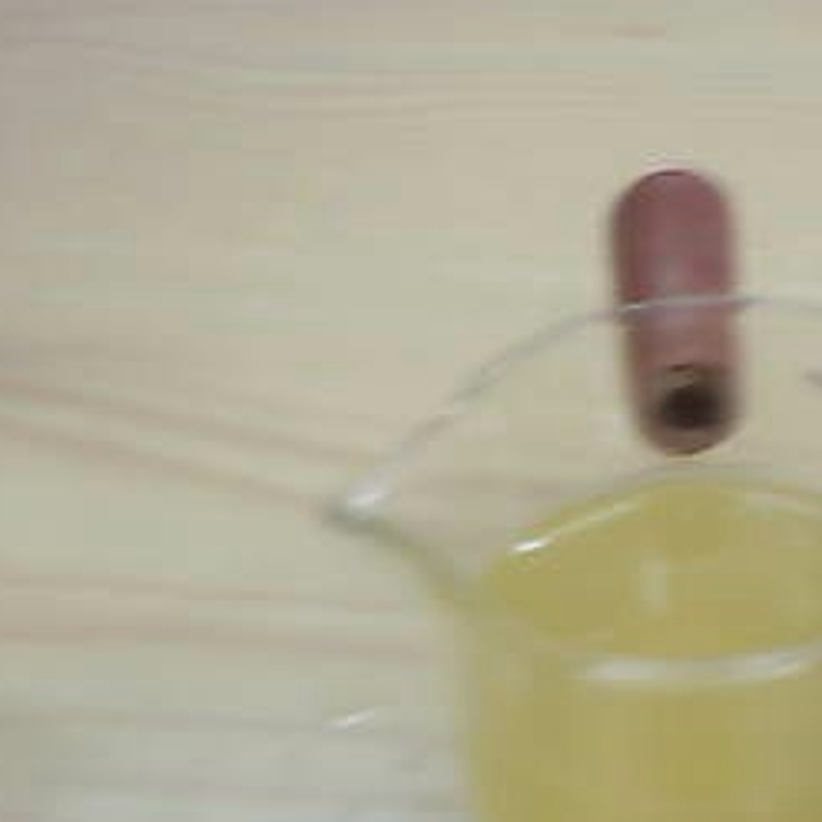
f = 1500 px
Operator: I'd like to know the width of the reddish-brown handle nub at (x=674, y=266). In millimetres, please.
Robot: Approximately 14 millimetres.
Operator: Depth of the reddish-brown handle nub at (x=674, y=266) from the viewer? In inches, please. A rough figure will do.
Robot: Estimated at 8 inches.
